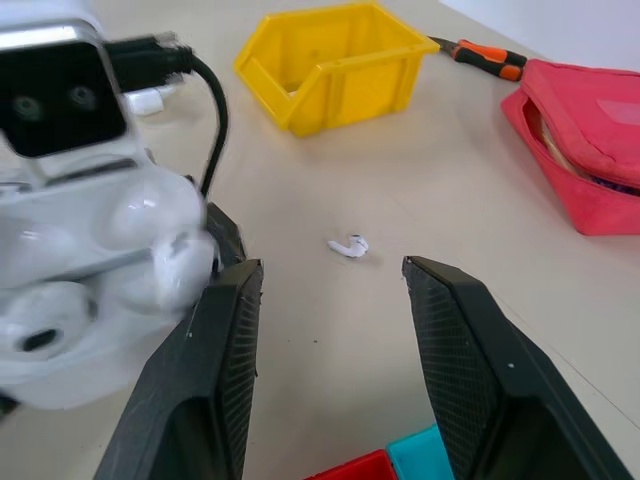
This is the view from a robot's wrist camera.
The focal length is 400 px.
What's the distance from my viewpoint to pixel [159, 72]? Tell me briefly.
5.8 inches.

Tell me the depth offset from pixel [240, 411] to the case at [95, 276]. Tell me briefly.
Roughly 1.7 inches farther from the camera.

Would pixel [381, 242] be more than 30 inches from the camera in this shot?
no

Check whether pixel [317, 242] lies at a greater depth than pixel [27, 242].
yes

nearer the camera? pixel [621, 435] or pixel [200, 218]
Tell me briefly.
Pixel [200, 218].

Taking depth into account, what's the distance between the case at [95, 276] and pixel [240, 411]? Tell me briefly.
Close to 2.7 inches.

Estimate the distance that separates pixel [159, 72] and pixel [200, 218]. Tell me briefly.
Looks like 3.0 inches.

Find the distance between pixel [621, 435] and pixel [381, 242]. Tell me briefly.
Around 7.7 inches.

